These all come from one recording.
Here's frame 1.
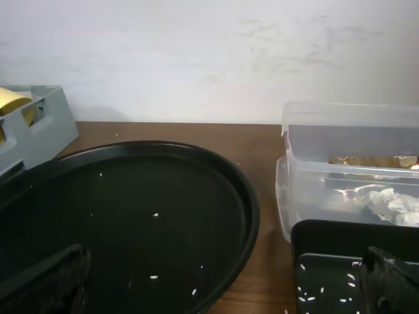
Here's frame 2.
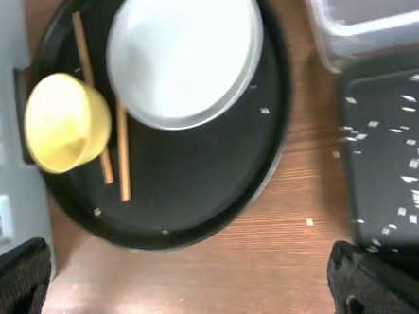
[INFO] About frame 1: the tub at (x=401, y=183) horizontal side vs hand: Right.
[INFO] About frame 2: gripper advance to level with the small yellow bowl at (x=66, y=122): 32.6 cm.
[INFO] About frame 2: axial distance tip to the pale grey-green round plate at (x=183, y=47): 30.3 cm.
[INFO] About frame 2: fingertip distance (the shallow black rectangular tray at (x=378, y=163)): 25.8 cm.
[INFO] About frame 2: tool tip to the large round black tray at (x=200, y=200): 25.9 cm.
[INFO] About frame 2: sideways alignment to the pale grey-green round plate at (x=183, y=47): Left: 0.7 cm.
